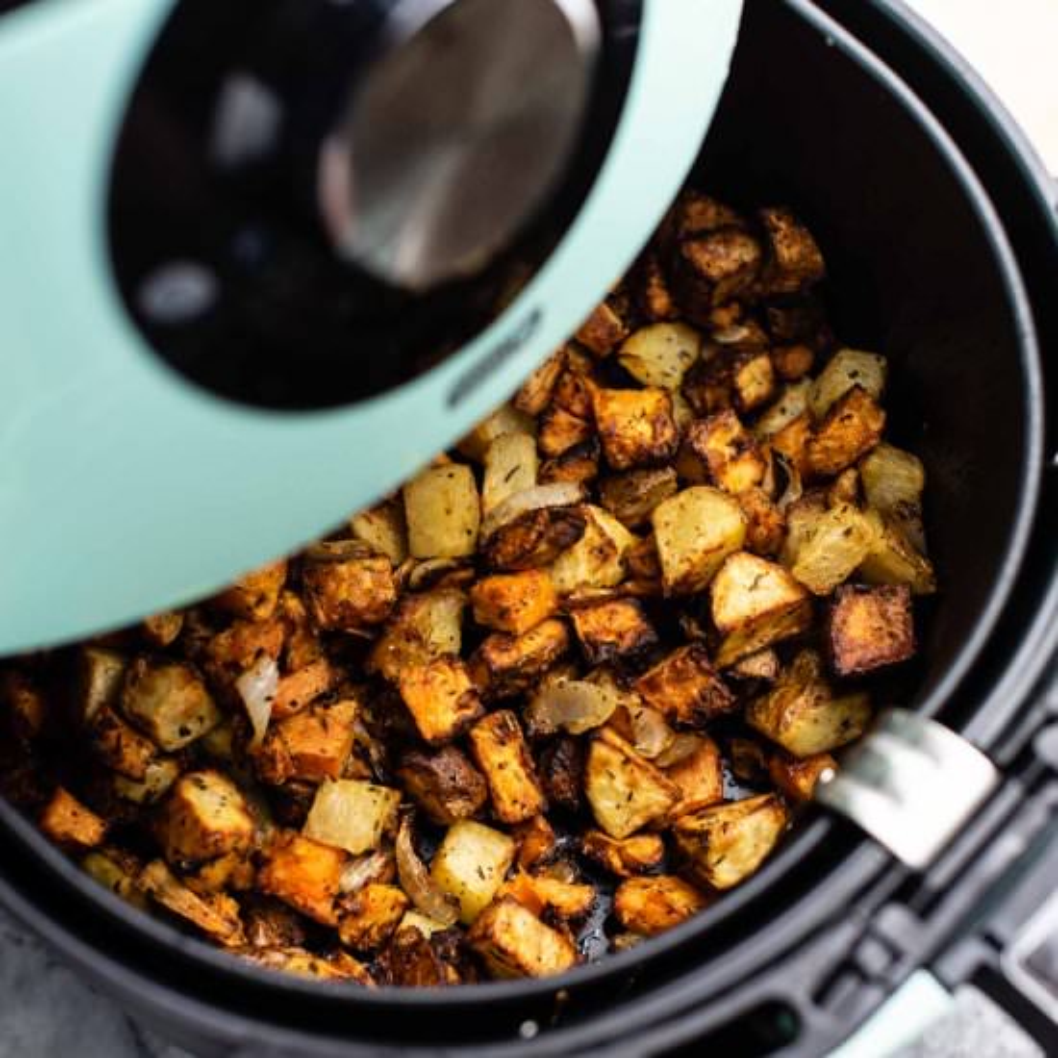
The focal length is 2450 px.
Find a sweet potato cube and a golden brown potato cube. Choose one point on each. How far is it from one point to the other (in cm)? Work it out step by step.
Sweet potato cube: at (506, 768), depth ≈ 50.7 cm
Golden brown potato cube: at (808, 710), depth ≈ 51.2 cm
Offset across the image ≈ 6.4 cm
Depth offset = 51.2 - 50.7 = 0.5 cm
Total distance = √(offset across the image² + depth offset²) = √(6.4² + 0.5²) = 6.4 cm
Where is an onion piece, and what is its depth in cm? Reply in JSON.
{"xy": [422, 880], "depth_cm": 50.7}
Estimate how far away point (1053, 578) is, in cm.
45.8
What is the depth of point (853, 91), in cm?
51.8
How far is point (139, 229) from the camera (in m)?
0.37
